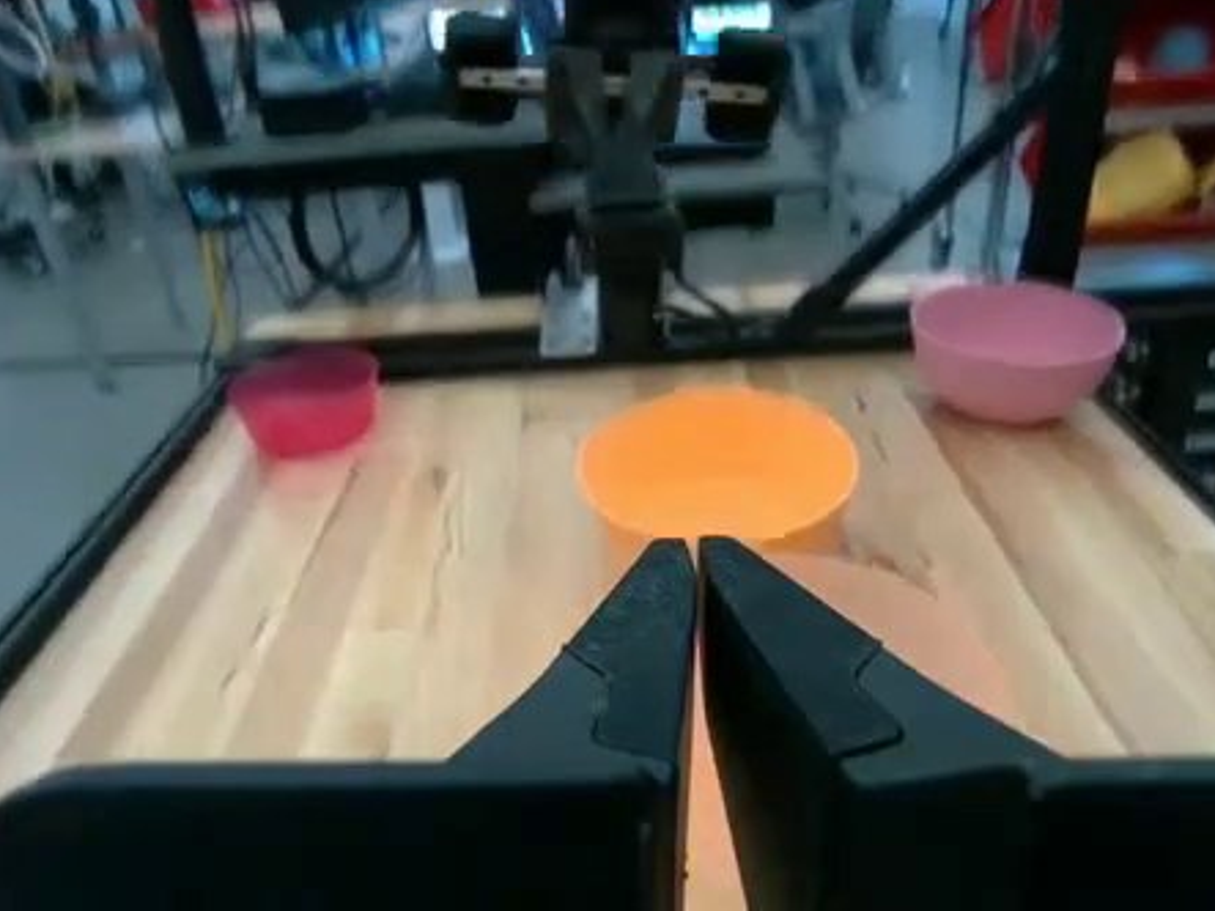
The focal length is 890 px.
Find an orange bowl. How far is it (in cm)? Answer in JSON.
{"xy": [722, 459], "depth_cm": 60.1}
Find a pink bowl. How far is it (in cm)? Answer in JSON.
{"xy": [996, 380], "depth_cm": 63.4}
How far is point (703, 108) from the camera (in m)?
0.511
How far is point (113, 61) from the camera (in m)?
3.636
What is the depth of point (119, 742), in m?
0.461
